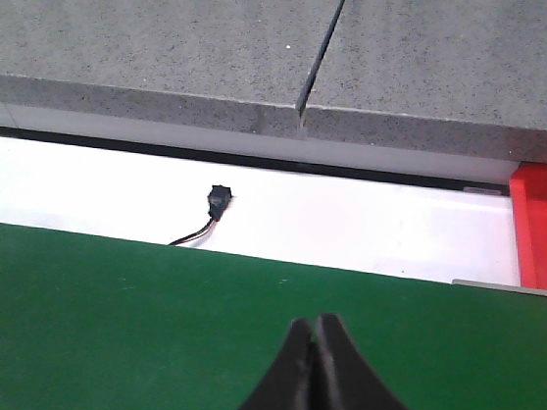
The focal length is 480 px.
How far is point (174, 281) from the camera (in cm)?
36.5
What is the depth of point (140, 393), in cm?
30.8
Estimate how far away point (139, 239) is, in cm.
48.7
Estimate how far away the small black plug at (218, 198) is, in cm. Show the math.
Real span ≈ 3.5 cm
Edges: (210, 216), (224, 187)
Span in pixels = √((224 - 210)² + (216 - 187)²) = 32 px
Distance from the camera = focal length × real span / span in pixels = 480 × 3.5 / 32 = 52.5 cm
